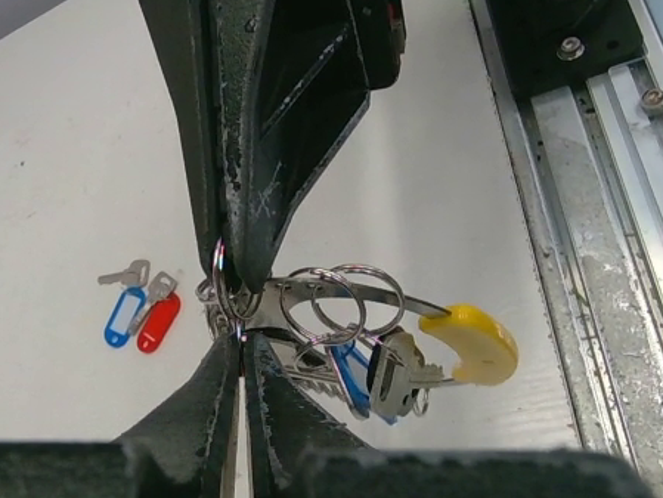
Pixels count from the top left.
Measuring sideways from the red tag at pixel [158, 322], which edge of the frame, left or right, could a ruler reach in the shortest distance? Format: JSON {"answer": "left"}
Suppose a robot must pull the blue-tagged key at pixel [132, 300], not push it, so it ends up further off-centre in the image. Which side of the blue-tagged key at pixel [132, 300] should the gripper hold, right or left? Format: JSON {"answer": "left"}
